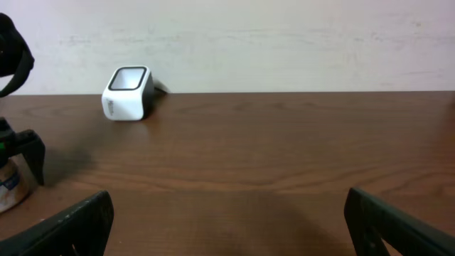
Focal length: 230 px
Operator: Test item: indicate whether the scanner is located left or right of the gripper. Use a full sentence.
Robot: For alignment with the scanner, the direction of travel is left.
Operator: 50 cm forward along the gripper axis — would that still leave it short of the scanner?
Robot: No
